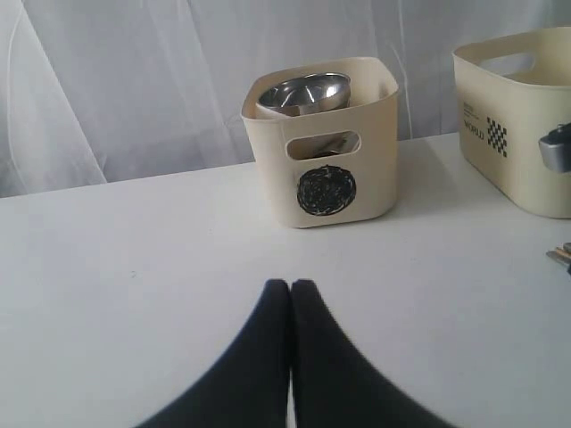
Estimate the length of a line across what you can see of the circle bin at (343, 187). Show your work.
Physical span ~ 15.6 cm
Edge pixels: (254, 155), (396, 132)
Span in pixels = sqrt((396 - 254)**2 + (155 - 132)**2) = 144 px
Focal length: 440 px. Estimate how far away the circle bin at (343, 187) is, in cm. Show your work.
Distance from the camera = focal length * physical span / span in pixels = 440 * 15.6 / 144 = 47.7 cm
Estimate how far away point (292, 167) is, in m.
0.476
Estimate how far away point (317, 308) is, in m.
0.098
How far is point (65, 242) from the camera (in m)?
0.616
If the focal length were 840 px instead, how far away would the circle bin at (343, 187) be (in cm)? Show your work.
Distance from the camera = focal length * physical span / span in pixels = 840 * 15.6 / 144 = 91.0 cm
